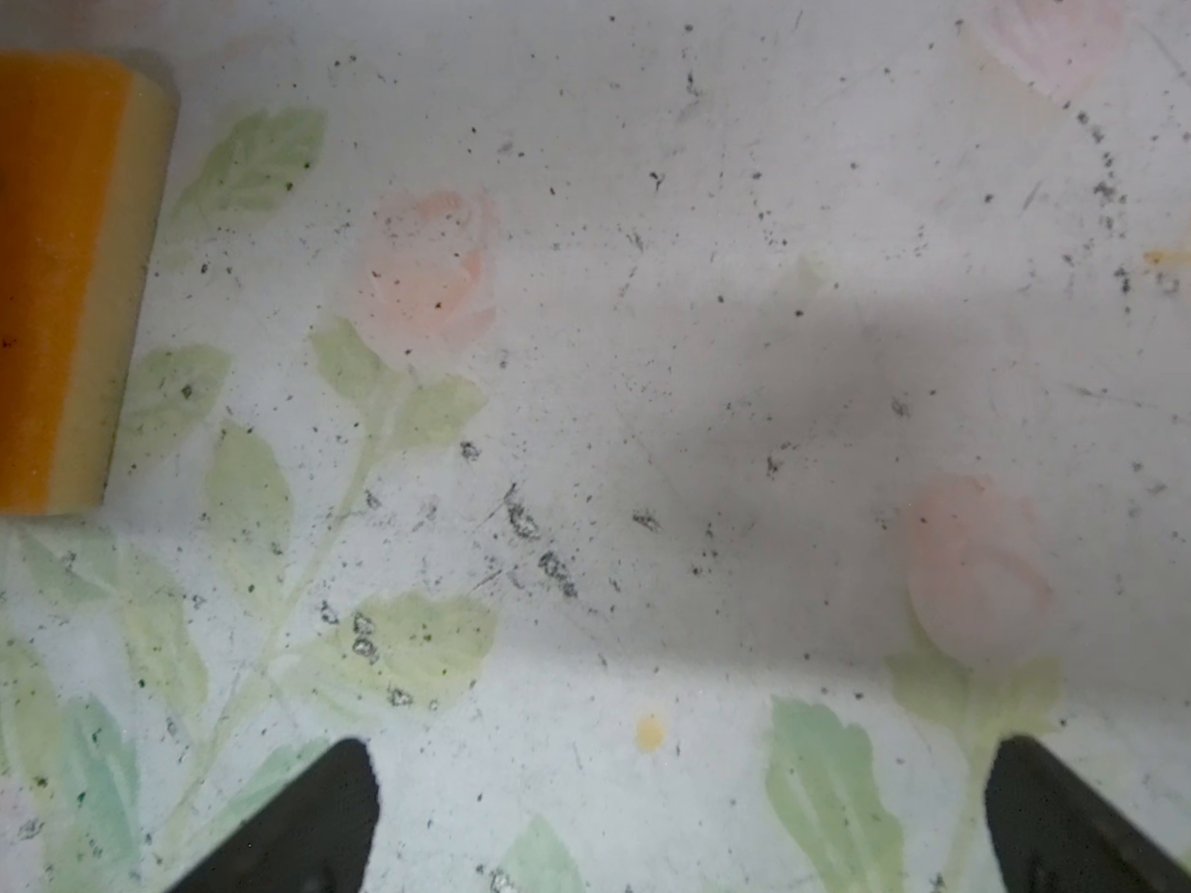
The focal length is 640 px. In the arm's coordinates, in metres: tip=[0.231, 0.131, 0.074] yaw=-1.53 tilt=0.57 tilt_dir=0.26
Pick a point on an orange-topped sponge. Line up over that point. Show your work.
Orange-topped sponge: at (72, 123)
Spot straight below the gripper: (713, 645)
Offset right in the picture ≈ -0.167 m
Offset up in the picture ≈ 0.128 m
Picture right, in the arm's axes = (cos(yaw), sin(yaw)) = (cos(-1.53), sin(-1.53)) = (0.041, -0.999)
Picture up, in the arm's axes = (-sin(yaw), cos(yaw)) = (0.999, 0.041)
Move = offset right × picture right + offset up × picture up = -0.167 × (0.041, -0.999) + 0.128 × (0.999, 0.041) = (0.121, 0.172) m
New position = tip + move = (0.231, 0.131) + (0.121, 0.172) = (0.352, 0.303) m
Length of the move = √(0.121² + 0.172²) = 0.210 m
Lined up to begin with (within 0.02 m)? 0.210 ≥ 0.02, so no
